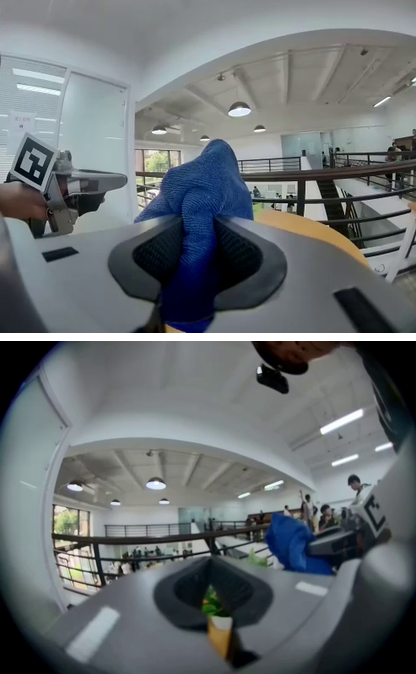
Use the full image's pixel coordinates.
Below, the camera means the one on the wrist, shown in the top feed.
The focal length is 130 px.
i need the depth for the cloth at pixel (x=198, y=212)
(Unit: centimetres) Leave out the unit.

10.1

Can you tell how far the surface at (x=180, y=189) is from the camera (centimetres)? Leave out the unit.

10.5

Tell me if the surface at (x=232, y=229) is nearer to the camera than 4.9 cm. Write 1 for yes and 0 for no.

0

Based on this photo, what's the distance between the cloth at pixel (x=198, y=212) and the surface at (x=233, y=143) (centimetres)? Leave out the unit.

631.5

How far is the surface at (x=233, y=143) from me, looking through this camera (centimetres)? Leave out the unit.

617.9

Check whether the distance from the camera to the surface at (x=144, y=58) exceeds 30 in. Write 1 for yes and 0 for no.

1

